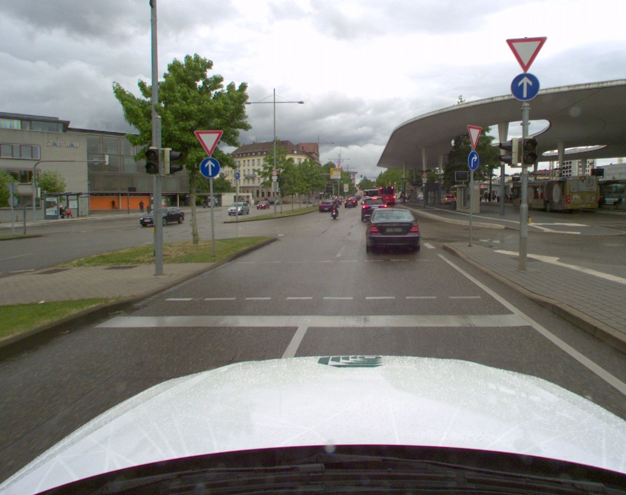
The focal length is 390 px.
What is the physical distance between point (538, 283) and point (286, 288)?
14.7ft

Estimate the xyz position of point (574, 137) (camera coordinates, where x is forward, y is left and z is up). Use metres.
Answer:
(35.63, -26.03, 10.76)

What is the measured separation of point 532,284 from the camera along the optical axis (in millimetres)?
6532

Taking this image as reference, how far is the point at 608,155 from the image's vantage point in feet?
173

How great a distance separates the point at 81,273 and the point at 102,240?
1037 cm

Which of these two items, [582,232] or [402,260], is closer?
[402,260]

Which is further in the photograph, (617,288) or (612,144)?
(612,144)

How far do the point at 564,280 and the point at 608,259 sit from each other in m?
3.90

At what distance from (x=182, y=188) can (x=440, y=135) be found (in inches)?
2285

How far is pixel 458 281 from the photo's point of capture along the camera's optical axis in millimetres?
7300

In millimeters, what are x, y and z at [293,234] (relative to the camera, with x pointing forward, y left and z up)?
(19330, 872, 707)

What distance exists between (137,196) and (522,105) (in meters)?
77.5

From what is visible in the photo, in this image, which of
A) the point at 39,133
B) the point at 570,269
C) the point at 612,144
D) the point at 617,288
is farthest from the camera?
the point at 39,133

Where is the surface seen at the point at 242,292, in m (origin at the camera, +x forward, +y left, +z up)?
(7.16, 1.22, -0.77)

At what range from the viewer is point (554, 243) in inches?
482

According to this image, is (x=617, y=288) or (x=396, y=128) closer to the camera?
(x=617, y=288)

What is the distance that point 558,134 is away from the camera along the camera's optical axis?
35.5m

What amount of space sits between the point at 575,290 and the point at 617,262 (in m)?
3.60

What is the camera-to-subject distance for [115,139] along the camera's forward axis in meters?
70.9

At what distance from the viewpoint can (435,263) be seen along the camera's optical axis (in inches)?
370

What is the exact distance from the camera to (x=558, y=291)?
586 cm

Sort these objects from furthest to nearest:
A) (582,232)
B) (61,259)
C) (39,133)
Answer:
(39,133)
(582,232)
(61,259)

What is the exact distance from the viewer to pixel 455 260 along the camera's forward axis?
9.57 metres
